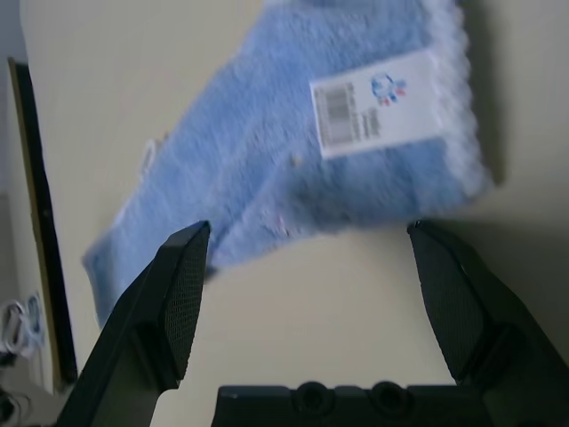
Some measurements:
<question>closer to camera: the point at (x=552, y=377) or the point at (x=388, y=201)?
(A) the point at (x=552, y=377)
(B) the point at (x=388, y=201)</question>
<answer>(A) the point at (x=552, y=377)</answer>
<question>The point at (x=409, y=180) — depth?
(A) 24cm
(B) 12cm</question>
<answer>(B) 12cm</answer>
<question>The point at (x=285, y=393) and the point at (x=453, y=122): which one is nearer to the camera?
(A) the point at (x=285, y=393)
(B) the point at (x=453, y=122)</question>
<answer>(A) the point at (x=285, y=393)</answer>
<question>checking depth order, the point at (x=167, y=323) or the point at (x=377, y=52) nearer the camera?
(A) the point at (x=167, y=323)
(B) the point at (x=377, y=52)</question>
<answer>(A) the point at (x=167, y=323)</answer>
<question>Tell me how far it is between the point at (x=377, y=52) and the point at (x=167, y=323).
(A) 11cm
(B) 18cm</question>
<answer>(A) 11cm</answer>
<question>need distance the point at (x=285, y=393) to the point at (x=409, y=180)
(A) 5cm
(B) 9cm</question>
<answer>(B) 9cm</answer>
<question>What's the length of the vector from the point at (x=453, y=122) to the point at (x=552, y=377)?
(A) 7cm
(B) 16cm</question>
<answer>(A) 7cm</answer>
